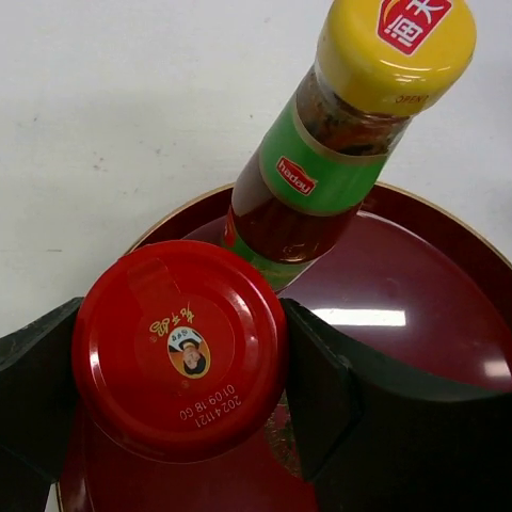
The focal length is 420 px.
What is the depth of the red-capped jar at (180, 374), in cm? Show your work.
True span ≈ 6.1 cm
Edges: (180, 241), (180, 462)
Span in pixels = 462 - 241 = 221 px
Distance from the camera = focal length × true span / span in pixels = 420 × 6.1 / 221 = 11.6 cm
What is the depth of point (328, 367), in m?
0.09
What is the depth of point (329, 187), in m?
0.13
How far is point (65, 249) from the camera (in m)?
0.27
